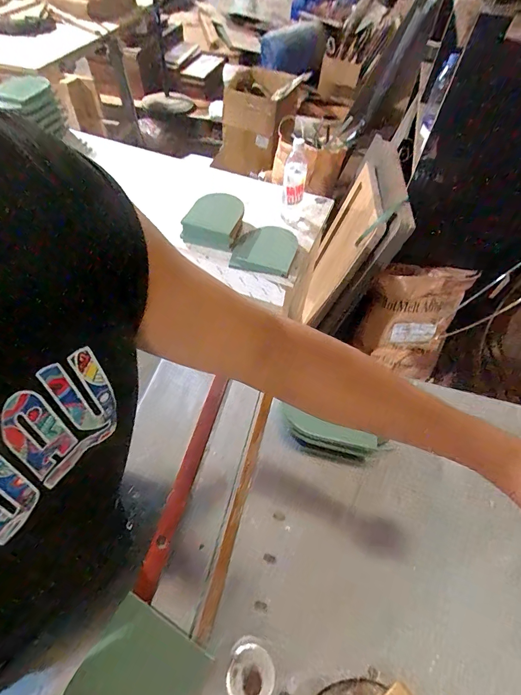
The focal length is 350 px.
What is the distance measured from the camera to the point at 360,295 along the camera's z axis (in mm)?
1534

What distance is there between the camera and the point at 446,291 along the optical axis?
4.367ft

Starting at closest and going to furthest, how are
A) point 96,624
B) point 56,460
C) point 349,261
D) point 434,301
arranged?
point 56,460 < point 96,624 < point 434,301 < point 349,261

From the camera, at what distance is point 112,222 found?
0.244 m

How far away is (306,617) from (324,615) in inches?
1.03

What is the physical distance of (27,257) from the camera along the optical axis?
256 millimetres

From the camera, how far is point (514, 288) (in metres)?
1.337

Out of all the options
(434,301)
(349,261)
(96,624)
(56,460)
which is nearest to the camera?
(56,460)

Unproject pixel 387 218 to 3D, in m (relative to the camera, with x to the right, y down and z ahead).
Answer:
(0.432, -0.440, 1.201)

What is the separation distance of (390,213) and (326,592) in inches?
43.59

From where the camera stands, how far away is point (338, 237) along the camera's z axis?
1613 mm

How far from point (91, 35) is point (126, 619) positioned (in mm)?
2376

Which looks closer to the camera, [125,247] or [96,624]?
[125,247]

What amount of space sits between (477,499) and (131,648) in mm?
548

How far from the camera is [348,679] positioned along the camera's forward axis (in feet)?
1.530

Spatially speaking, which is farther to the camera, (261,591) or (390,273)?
(390,273)

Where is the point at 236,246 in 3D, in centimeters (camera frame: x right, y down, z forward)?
(-6.8, -28.9, 100.8)

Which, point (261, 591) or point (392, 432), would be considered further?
point (261, 591)

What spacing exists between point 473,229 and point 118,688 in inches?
62.25

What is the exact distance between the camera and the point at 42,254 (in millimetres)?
256

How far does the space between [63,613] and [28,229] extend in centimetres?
51.4

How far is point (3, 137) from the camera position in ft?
0.714

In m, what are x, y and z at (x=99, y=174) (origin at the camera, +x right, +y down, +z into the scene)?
(-0.107, -0.114, 0.232)
